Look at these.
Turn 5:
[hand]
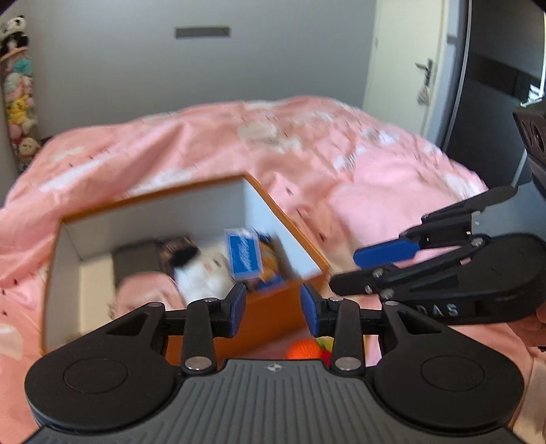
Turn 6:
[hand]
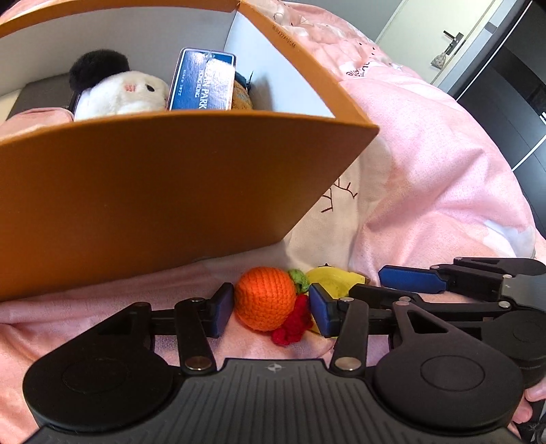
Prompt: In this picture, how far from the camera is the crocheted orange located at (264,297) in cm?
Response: 14

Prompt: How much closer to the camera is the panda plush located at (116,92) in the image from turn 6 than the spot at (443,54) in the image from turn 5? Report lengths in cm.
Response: 123

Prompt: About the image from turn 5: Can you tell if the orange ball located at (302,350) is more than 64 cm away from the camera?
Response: no

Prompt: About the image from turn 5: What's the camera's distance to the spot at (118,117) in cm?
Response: 157

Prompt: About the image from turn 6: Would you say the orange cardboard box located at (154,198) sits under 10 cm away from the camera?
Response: yes

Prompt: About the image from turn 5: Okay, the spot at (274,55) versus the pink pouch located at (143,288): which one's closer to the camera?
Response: pink pouch located at (143,288)

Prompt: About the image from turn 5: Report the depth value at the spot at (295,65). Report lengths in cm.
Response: 188

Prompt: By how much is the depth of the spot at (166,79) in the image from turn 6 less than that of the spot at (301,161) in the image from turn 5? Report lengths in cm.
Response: 42

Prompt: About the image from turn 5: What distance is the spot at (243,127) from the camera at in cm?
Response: 66

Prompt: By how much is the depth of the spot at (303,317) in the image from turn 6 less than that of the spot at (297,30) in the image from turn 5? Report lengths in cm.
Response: 153

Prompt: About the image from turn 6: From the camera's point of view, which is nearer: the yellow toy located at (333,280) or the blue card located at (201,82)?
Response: blue card

